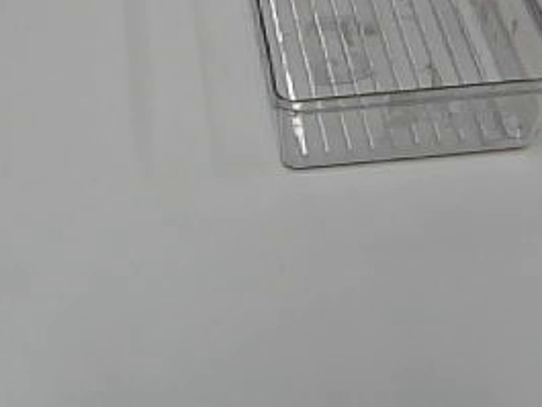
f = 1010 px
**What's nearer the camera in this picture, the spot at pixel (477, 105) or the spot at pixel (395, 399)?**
Should be the spot at pixel (395, 399).

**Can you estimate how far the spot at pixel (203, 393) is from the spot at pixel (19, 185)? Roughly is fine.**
Somewhere around 141mm.

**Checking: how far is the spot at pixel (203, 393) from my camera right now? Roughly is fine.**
It's roughly 402mm from the lens.

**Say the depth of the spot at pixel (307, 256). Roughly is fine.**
Roughly 446mm.

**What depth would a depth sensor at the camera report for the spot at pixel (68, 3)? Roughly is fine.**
Its depth is about 554mm.

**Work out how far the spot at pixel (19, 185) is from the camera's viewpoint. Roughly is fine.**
Looks like 468mm.

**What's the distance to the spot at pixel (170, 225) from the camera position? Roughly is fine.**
456mm.

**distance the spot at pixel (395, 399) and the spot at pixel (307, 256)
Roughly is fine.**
roughly 77mm

